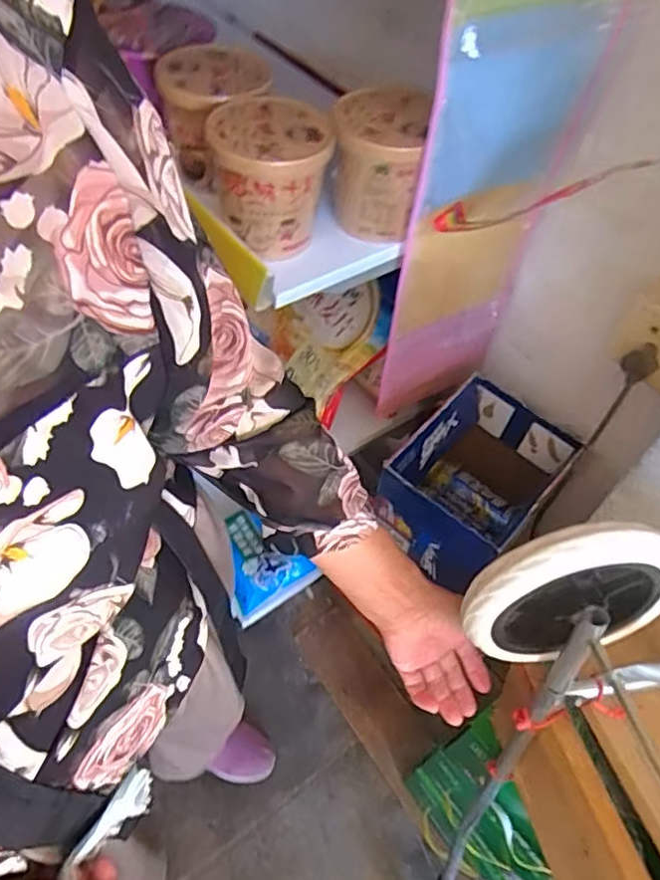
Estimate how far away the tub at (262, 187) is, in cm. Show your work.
Edge pixels: (269, 94), (269, 260)
Real size ≈ 16.4 cm
Apparent size = 260 − 94 = 166 px
Focal length ≈ 610 px
Distance from the camera = focal length × real size ÷ apparent size = 610 × 16.4 ÷ 166 = 60.3 cm
